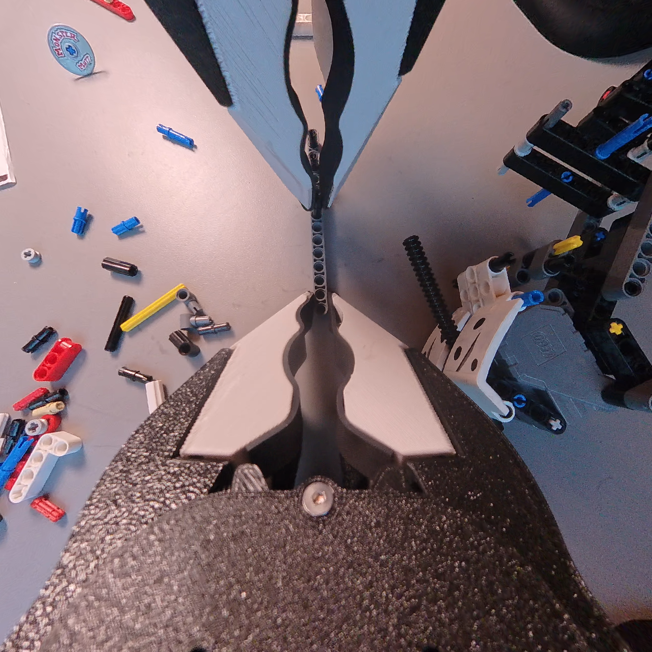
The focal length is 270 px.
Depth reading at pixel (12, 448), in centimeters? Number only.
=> 13.5
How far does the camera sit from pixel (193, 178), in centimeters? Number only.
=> 17.1
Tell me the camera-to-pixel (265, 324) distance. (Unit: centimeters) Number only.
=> 11.1
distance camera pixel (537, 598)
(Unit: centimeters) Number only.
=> 4.1
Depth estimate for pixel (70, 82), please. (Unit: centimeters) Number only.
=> 18.7
